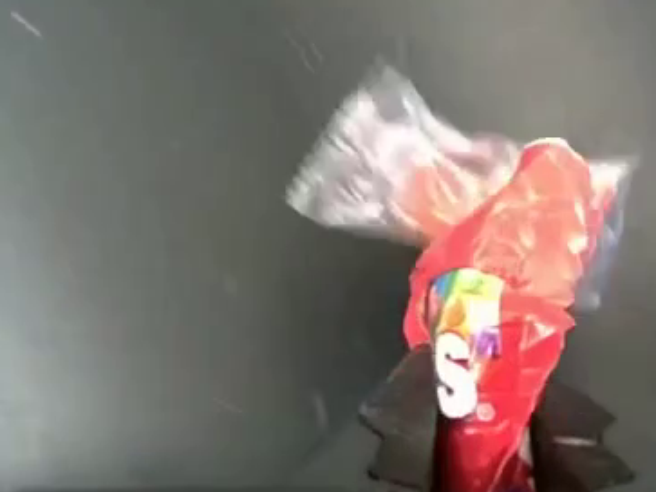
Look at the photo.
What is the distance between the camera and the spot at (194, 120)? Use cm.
It's roughly 16.1 cm from the lens.
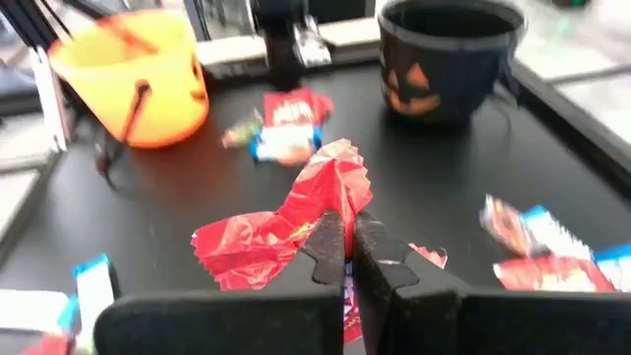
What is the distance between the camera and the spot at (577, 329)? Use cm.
It's roughly 3.5 cm from the lens.
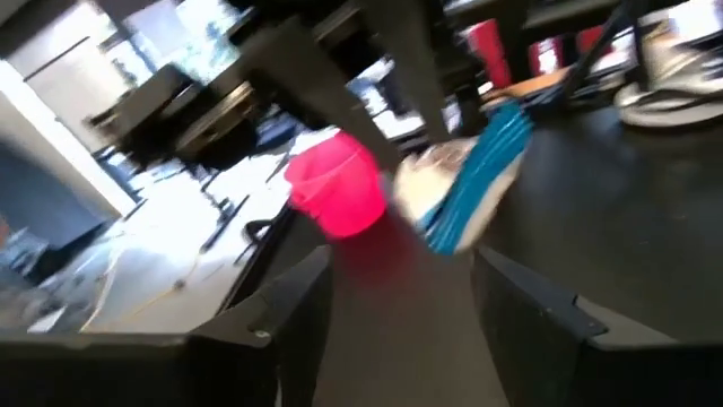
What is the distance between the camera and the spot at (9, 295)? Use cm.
It's roughly 279.6 cm from the lens.
